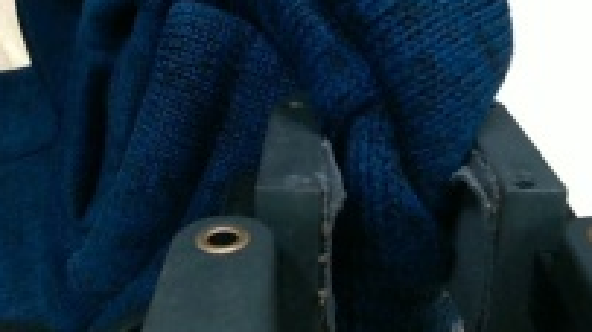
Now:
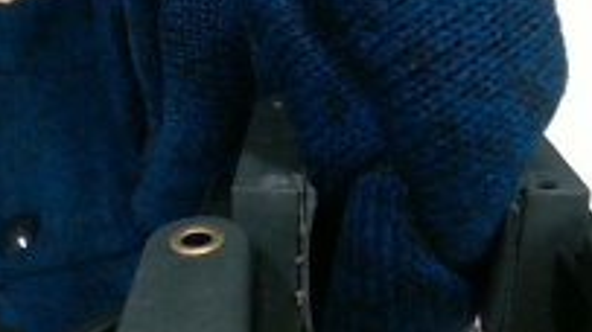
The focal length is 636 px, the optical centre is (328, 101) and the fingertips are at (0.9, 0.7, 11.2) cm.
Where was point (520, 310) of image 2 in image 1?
[499, 308]
